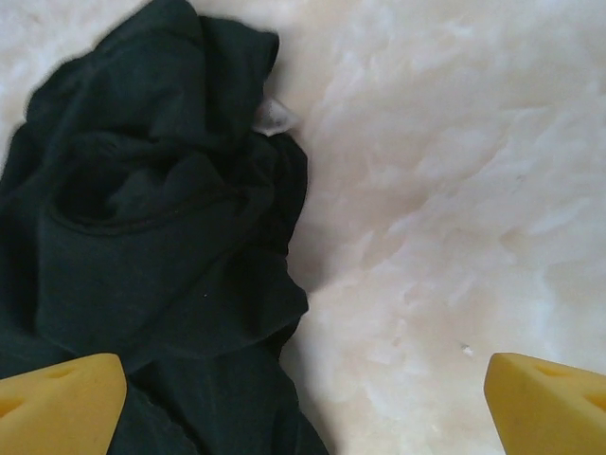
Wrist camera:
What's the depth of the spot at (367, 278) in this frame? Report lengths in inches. approx. 8.0 inches
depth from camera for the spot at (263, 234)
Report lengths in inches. approx. 7.8 inches
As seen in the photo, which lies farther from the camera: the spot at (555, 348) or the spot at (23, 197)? the spot at (23, 197)
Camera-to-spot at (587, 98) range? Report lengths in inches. approx. 7.1 inches
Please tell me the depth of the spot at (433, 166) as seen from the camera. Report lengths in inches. approx. 8.0 inches
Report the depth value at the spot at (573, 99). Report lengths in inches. approx. 7.2 inches
